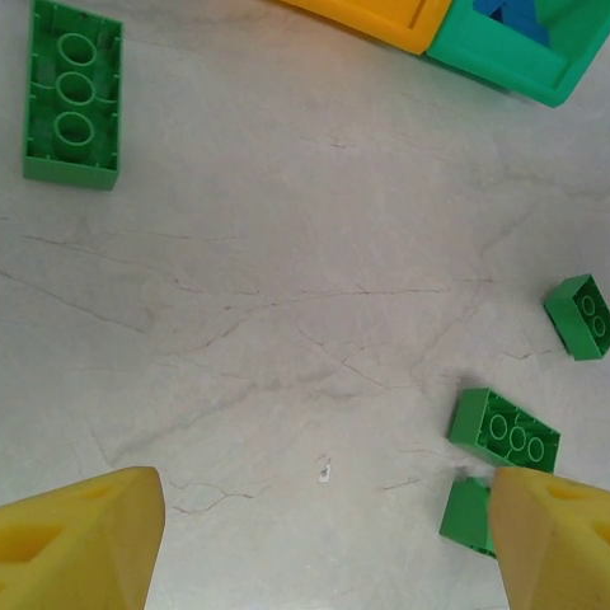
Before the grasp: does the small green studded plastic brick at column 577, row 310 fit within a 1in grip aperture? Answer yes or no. no
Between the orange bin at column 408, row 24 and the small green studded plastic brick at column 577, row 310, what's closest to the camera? orange bin
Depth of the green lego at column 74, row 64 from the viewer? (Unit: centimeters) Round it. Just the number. 18
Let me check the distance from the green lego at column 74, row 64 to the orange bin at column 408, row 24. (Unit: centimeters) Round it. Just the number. 17
